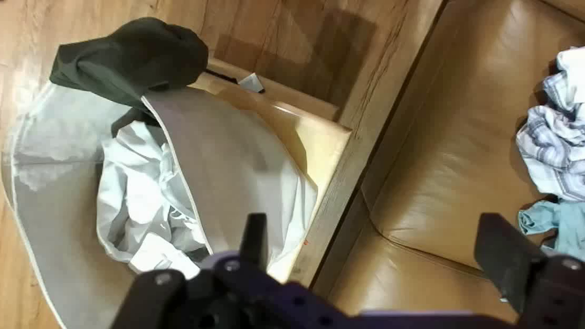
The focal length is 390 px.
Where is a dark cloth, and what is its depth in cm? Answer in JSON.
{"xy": [131, 60], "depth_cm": 50.6}
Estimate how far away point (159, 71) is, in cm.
52.1
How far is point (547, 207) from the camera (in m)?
0.854
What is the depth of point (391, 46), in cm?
121.0
